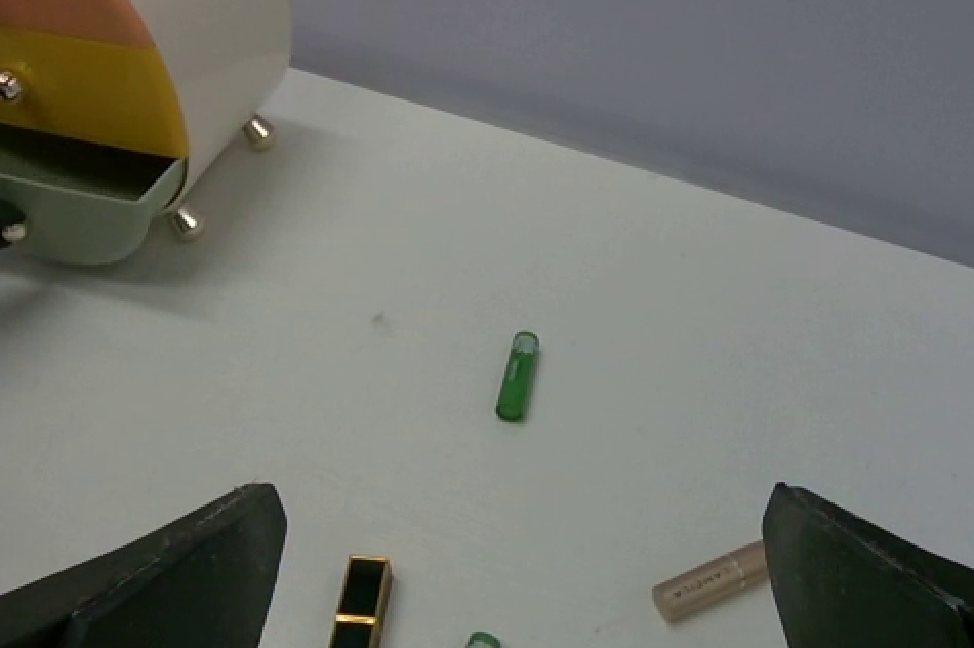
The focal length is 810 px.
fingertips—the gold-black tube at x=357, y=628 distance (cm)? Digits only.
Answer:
30.5
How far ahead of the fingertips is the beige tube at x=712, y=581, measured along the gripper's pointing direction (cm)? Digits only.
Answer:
13.2
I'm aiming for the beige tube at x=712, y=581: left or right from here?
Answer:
right
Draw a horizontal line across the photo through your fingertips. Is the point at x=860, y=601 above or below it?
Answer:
below
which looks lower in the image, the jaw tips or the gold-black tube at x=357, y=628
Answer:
the gold-black tube at x=357, y=628
